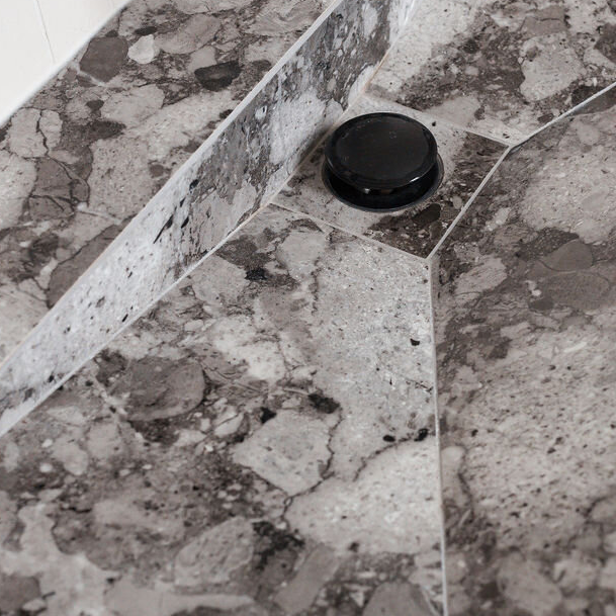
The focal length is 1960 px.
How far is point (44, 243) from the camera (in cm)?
97.5
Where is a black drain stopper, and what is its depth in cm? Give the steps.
Position in the image: (382, 162)
Edge pixels: (324, 160), (440, 163)
Size in the image = √((440 − 324)² + (163 − 160)²) = 116 px
True size ≈ 6.5 cm
Distance = focal length × true size / size in the image = 1960 × 6.5 / 116 = 109.8 cm
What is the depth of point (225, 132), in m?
1.037
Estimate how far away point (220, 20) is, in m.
1.086
